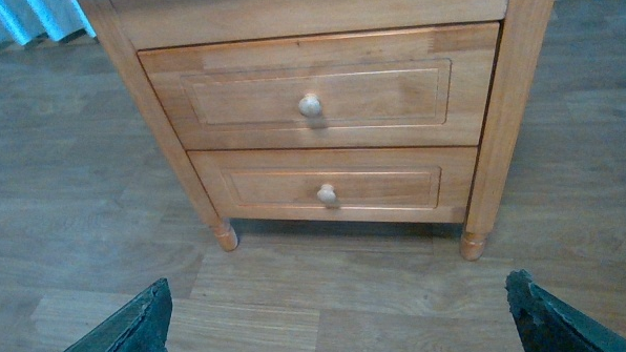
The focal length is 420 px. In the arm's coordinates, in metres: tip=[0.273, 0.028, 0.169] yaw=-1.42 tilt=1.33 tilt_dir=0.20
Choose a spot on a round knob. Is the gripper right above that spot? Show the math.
Round knob: at (309, 106)
Where the gripper would land: below the image
Error right in the image ≈ -0.030 m
Error up in the image ≈ 0.333 m
Image right, in the arm's axes = (cos(yaw), sin(yaw)) = (cos(-1.42), sin(-1.42)) = (0.150, -0.989)
Image up, in the arm's axes = (-sin(yaw), cos(yaw)) = (0.989, 0.150)
Move = error right × image right + error up × image up = -0.030 × (0.150, -0.989) + 0.333 × (0.989, 0.150) = (0.325, 0.080) m
Goal = tip + move = (0.273, 0.028) + (0.325, 0.080) = (0.598, 0.108) m
Distance to move = √(0.325² + 0.080²) = 0.335 m
Lined up (within 0.02 m)? 0.335 ≥ 0.02, so no
